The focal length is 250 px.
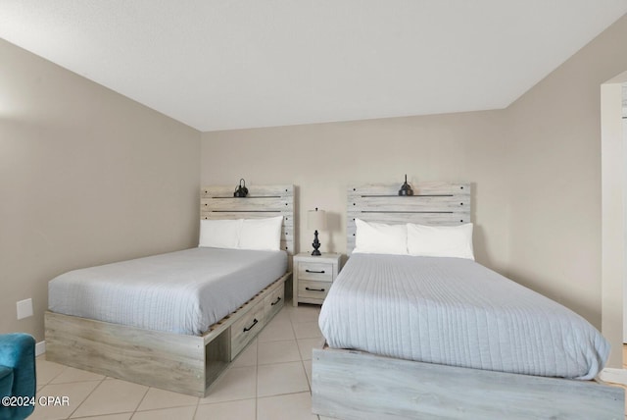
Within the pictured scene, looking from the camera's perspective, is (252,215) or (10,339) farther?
(252,215)

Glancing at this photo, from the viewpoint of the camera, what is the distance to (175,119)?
10.5 feet

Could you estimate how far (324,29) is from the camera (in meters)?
1.58

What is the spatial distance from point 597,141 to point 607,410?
5.24 feet

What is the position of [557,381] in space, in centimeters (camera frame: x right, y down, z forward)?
(107, 75, 108)

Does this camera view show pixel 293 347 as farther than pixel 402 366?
Yes

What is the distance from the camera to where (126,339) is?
61.3 inches

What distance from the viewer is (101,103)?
7.65 ft

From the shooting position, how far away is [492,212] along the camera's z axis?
2.83 metres

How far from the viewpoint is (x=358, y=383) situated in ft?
4.17

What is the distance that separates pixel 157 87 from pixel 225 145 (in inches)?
49.6

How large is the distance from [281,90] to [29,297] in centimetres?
260

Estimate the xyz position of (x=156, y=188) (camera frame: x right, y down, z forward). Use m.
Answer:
(-1.87, -0.25, 2.94)

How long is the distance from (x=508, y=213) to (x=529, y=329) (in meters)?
2.10

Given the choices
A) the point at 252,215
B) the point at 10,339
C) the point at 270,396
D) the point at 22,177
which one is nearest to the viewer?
the point at 10,339

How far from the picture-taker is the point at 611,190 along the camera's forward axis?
161cm

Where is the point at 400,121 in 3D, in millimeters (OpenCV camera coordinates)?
(1072, -1096, 3055)

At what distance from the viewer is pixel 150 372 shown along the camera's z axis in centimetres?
154

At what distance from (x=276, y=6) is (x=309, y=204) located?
2.19 m

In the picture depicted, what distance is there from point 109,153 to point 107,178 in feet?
0.79

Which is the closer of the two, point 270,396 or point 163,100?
point 270,396

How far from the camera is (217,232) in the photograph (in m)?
3.19

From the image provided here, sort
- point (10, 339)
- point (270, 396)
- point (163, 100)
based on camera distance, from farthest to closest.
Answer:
point (163, 100), point (270, 396), point (10, 339)
